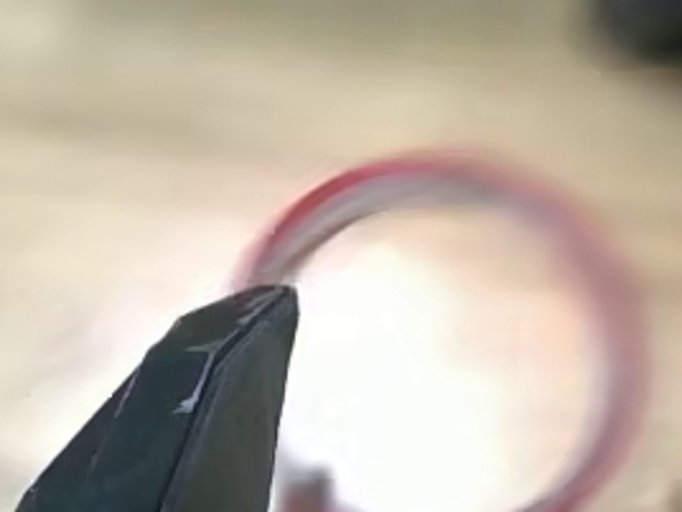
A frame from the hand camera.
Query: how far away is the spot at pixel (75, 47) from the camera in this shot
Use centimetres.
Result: 25.3
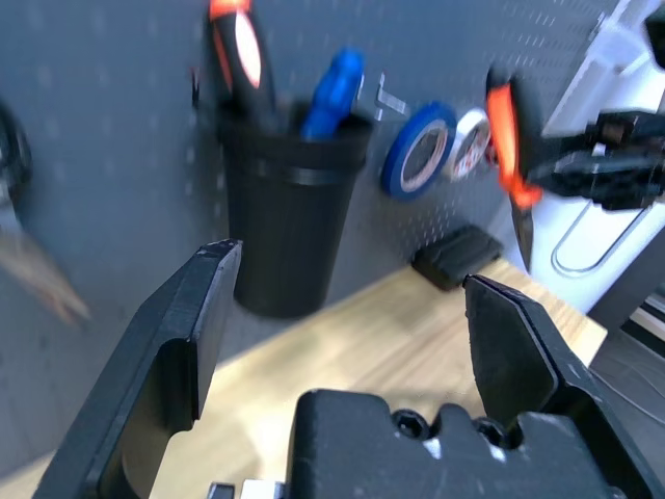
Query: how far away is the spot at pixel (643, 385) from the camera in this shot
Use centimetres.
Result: 135.6
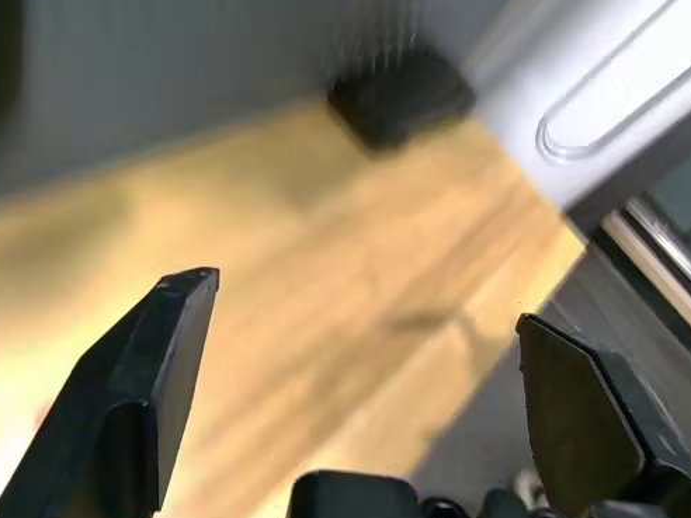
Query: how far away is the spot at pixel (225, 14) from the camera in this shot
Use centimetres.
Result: 35.4
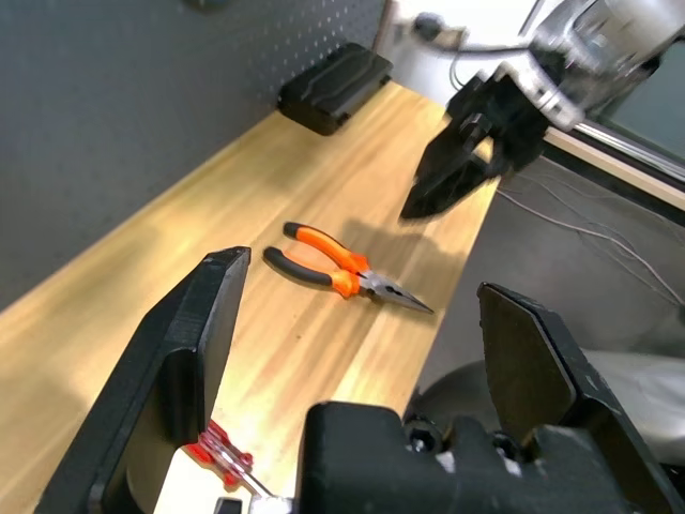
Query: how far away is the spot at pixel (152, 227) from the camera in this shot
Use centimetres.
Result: 40.7
